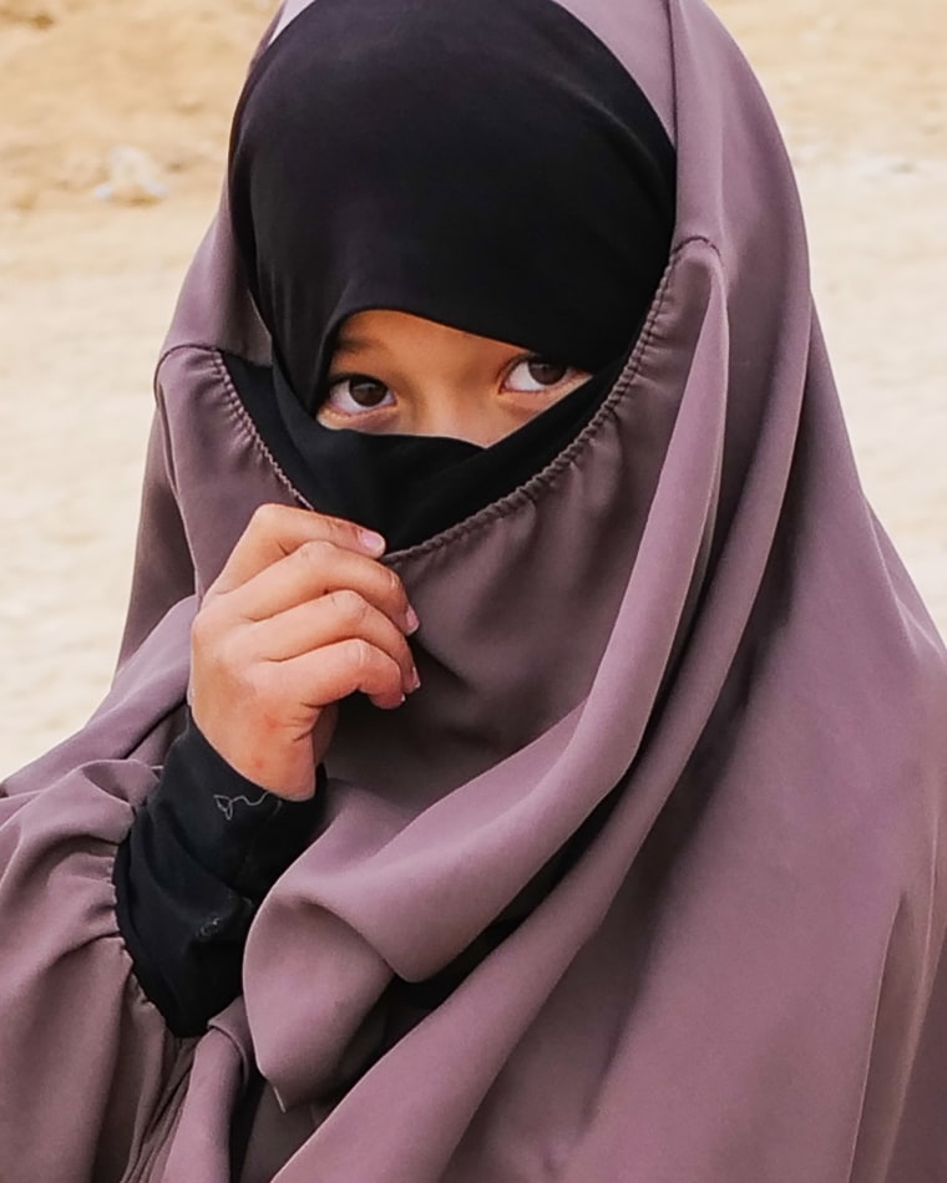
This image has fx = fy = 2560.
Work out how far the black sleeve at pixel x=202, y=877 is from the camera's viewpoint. 79.3cm
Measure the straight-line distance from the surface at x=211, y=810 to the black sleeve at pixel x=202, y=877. 2.2cm
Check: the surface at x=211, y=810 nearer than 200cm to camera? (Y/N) Y
